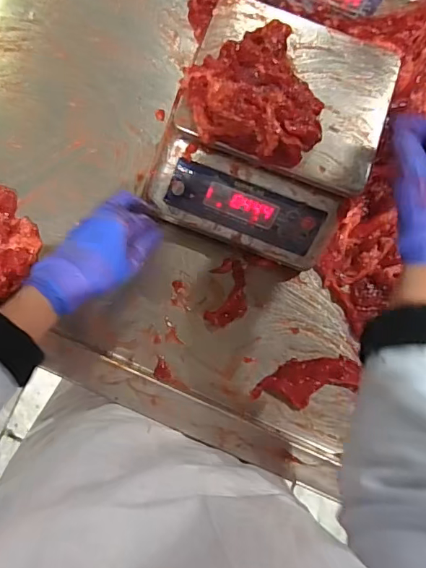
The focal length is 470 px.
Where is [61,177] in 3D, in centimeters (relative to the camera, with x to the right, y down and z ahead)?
(-19.5, -13.8, 58.4)

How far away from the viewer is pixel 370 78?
55.0 cm

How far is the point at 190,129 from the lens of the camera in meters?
0.50

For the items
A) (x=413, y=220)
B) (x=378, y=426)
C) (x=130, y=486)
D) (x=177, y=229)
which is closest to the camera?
(x=130, y=486)

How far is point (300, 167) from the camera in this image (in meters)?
0.52

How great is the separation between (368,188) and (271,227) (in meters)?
0.17

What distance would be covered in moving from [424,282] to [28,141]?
48.2 cm

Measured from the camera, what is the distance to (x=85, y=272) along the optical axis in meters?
0.42

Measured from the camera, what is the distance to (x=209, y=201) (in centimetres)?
55.5

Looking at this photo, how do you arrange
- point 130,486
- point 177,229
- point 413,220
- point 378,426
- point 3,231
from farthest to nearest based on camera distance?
point 177,229 → point 3,231 → point 413,220 → point 378,426 → point 130,486

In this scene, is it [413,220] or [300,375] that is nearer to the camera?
[413,220]

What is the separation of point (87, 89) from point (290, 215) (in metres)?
0.32

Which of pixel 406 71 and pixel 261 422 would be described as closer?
pixel 261 422

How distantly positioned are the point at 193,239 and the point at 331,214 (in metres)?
0.17

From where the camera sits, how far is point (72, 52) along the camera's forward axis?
62.0 cm

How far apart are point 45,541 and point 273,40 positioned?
0.51 metres

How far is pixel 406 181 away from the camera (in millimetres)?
451

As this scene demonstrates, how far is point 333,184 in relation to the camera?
1.712 ft

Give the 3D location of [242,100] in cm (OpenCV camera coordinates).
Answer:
(2.9, -18.5, 47.1)

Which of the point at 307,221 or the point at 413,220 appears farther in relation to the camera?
the point at 307,221

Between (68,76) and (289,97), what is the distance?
1.033ft

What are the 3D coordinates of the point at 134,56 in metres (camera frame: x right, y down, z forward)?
(-0.109, -0.316, 0.630)

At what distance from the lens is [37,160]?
57.9cm
